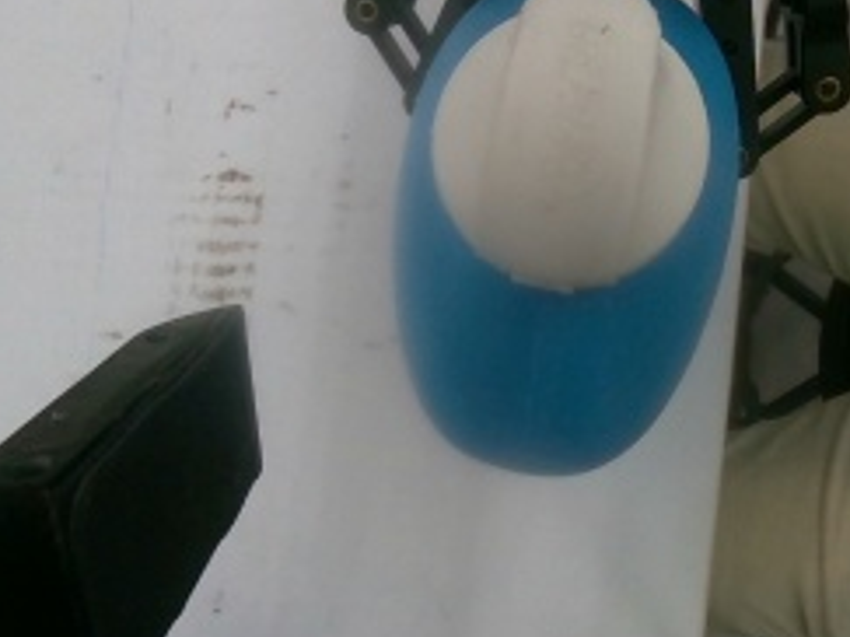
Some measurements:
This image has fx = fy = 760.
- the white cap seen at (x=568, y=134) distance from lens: 4in
